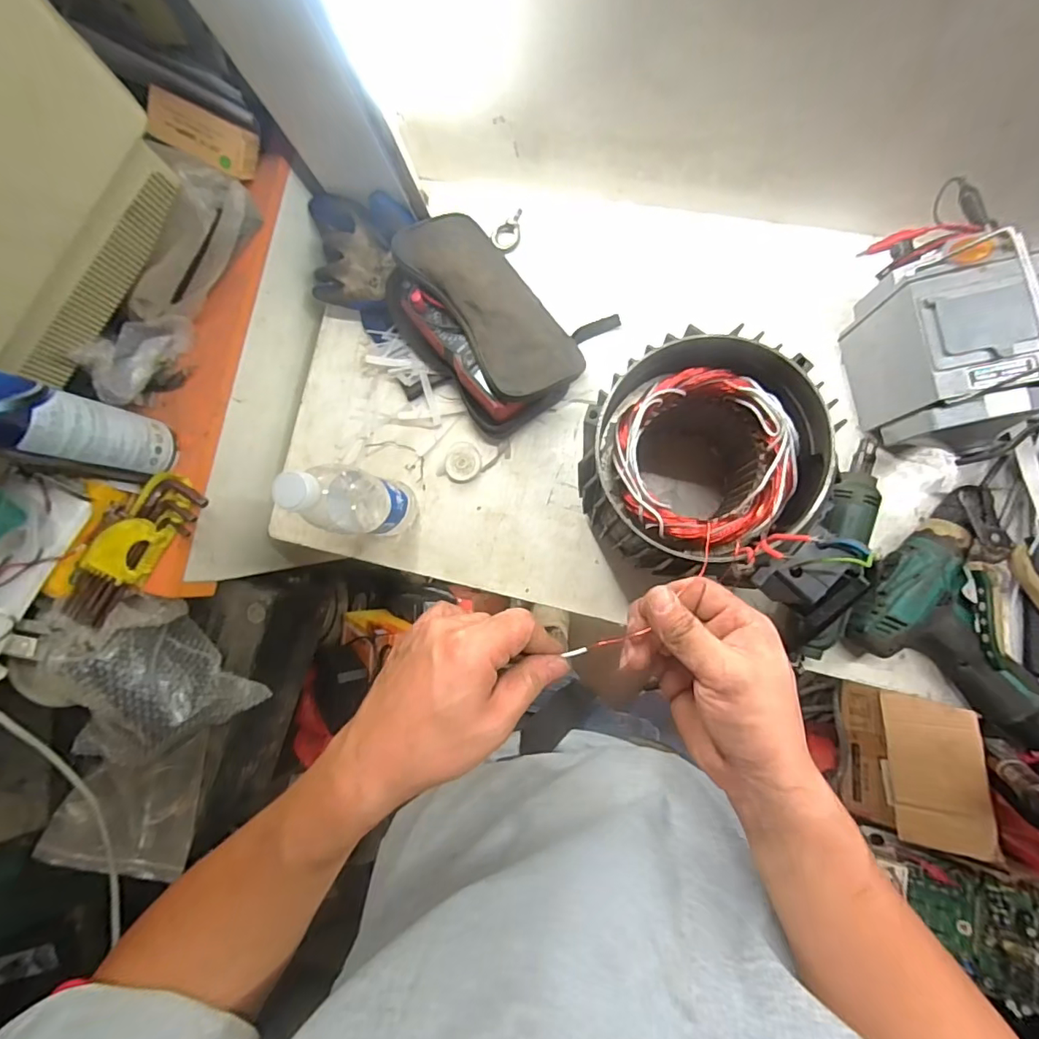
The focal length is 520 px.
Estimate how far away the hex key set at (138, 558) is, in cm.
51.6
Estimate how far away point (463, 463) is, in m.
0.586
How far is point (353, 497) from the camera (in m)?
0.473
